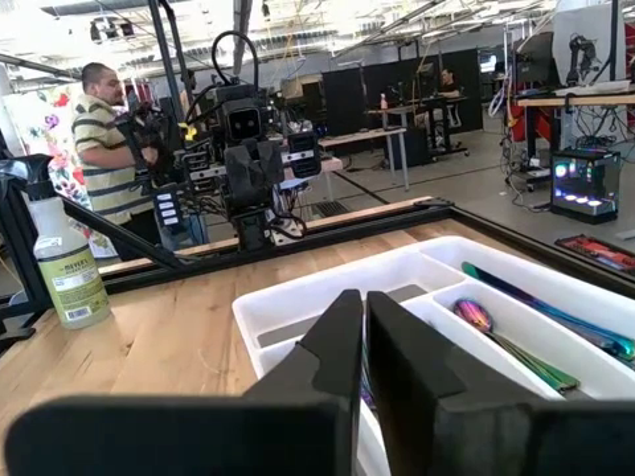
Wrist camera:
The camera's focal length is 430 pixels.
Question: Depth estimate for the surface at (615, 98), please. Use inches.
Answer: The depth is 102 in.

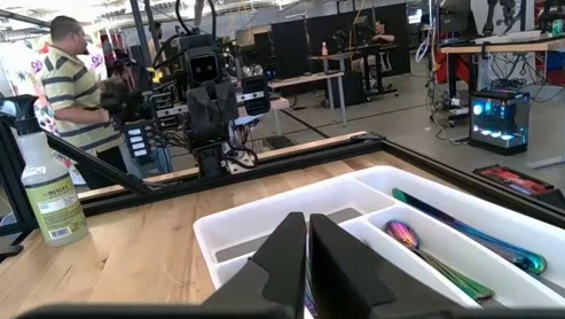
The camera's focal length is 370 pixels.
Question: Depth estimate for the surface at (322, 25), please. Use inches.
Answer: The depth is 212 in.

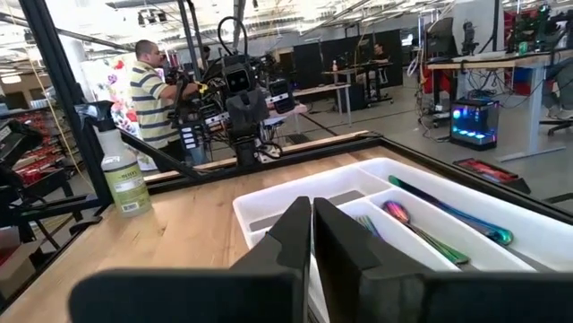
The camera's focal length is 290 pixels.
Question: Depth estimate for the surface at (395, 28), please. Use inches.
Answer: The depth is 212 in.

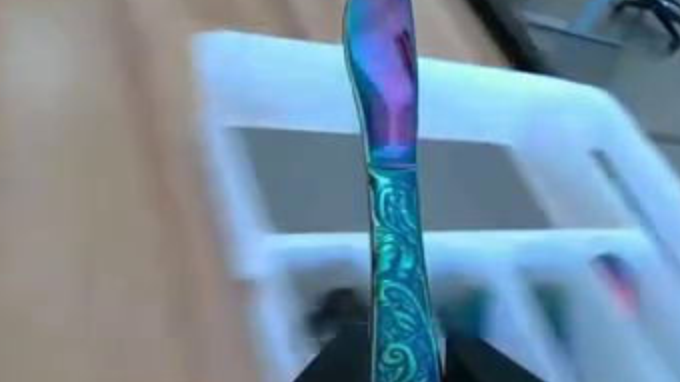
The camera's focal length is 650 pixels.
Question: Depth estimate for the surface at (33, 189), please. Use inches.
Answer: The depth is 11 in.

